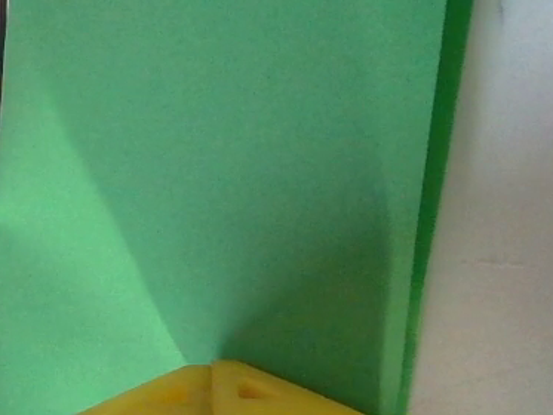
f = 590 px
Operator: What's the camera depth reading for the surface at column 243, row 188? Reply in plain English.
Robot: About 9.0 cm.
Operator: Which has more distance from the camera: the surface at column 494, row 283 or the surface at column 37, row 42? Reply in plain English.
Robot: That's the surface at column 37, row 42.
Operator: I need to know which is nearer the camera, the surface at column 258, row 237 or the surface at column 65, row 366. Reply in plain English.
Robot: The nearer one is the surface at column 258, row 237.
